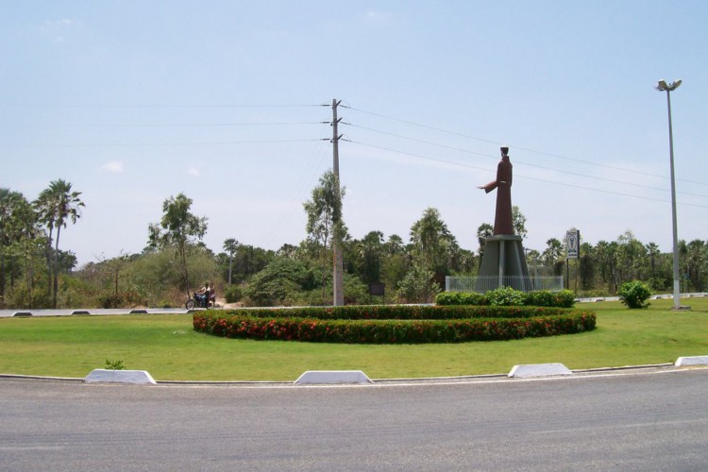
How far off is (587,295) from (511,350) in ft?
140

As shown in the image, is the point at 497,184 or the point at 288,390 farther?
the point at 497,184

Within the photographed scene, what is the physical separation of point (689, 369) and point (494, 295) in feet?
52.1

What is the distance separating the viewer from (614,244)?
7012cm

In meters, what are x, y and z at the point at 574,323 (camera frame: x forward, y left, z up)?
(21.09, -7.49, -2.97)

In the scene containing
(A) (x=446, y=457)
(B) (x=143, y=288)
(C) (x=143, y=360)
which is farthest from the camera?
(B) (x=143, y=288)

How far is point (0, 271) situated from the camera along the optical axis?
46.1m

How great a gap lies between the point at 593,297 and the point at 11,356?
4561 centimetres

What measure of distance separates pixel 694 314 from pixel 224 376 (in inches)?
880

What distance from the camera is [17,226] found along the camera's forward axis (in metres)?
43.9

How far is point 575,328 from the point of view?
21141mm

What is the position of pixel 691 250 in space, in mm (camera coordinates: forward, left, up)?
(76188, -41439, -1797)

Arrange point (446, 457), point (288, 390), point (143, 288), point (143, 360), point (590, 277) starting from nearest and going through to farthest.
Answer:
point (446, 457)
point (288, 390)
point (143, 360)
point (143, 288)
point (590, 277)

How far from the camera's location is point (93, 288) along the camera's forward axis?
41.9 meters

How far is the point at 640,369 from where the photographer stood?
44.8 feet

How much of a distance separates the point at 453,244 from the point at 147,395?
56071 millimetres

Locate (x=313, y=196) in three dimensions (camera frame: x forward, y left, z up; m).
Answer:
(34.00, 2.20, 2.15)

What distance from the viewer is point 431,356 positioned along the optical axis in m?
16.2

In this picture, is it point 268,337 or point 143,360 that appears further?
point 268,337

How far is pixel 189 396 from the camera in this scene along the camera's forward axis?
10633 mm

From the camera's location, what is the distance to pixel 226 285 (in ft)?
187

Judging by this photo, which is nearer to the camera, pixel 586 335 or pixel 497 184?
pixel 586 335

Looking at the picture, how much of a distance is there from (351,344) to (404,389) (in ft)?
26.0
